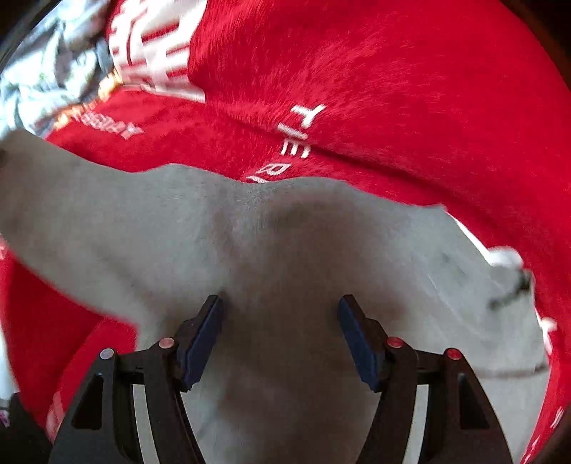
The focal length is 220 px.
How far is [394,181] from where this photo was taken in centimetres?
17.3

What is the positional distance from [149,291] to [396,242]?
0.554 feet

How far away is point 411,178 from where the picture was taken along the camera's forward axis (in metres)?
0.154

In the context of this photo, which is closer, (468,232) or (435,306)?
(435,306)

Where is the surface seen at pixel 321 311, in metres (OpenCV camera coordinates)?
(0.024, 0.038, 0.120)

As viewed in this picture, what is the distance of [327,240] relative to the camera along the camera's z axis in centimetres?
13.9

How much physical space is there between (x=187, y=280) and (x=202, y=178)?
0.078 metres

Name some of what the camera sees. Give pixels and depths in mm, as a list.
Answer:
- red blanket (393,89): 115 mm
- small grey knit sweater (286,250): 135 mm

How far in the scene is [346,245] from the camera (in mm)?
137

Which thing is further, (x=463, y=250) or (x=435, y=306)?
(x=463, y=250)

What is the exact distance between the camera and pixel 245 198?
15.2 centimetres

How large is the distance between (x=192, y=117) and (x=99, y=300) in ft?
0.774

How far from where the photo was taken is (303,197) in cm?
15.2

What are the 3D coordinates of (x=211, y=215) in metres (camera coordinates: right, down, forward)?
(-0.046, -0.020, 0.143)

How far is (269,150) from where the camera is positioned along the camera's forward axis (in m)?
0.221

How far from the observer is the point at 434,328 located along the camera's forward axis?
10.7cm

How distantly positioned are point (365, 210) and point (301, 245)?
0.192 ft

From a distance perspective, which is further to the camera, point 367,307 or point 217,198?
point 217,198
